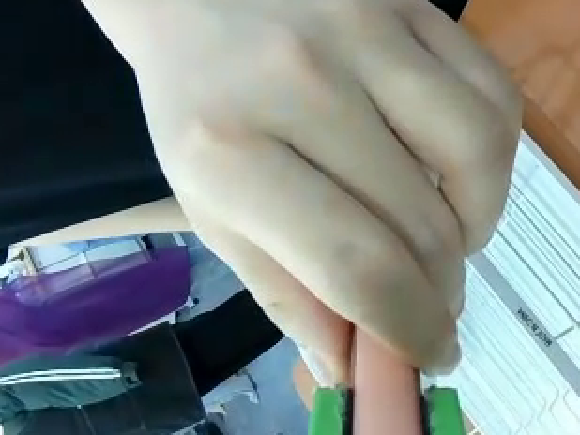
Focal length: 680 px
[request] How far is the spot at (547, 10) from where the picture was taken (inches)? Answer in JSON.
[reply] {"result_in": 18.7}
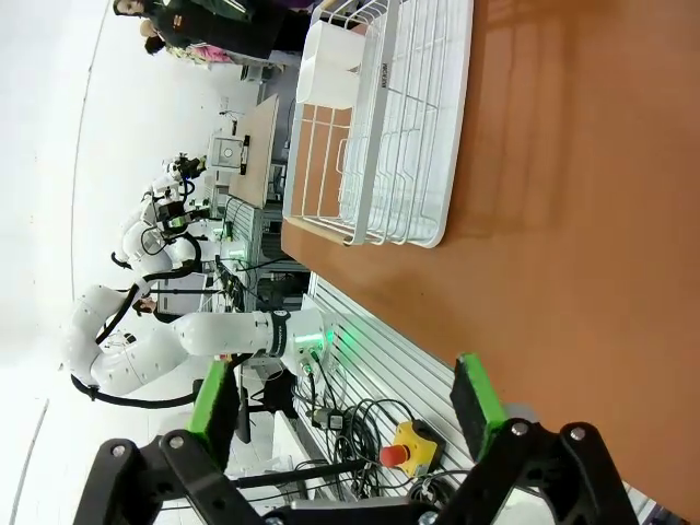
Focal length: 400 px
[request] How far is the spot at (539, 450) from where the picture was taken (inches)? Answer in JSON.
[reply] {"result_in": 3.9}
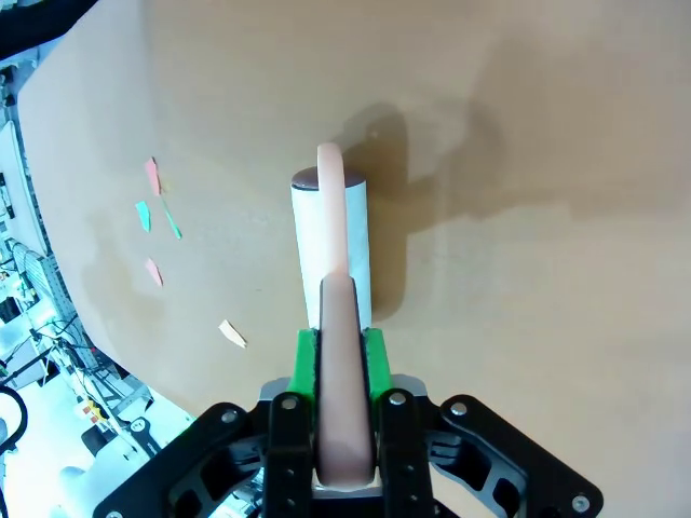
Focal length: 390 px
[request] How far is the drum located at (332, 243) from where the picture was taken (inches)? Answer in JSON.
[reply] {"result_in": 6.9}
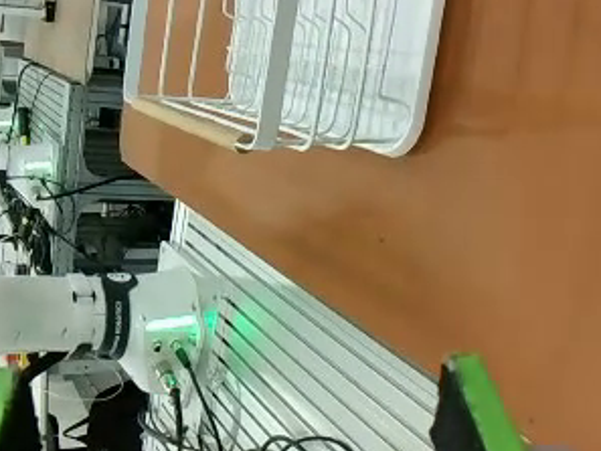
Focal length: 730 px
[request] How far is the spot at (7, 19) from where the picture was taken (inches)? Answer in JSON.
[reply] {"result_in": 107.2}
